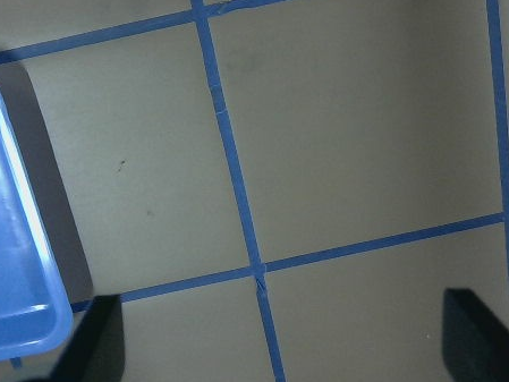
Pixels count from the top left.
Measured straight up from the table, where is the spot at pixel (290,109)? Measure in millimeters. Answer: 0
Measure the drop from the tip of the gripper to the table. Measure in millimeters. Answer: 297
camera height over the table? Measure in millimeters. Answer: 436
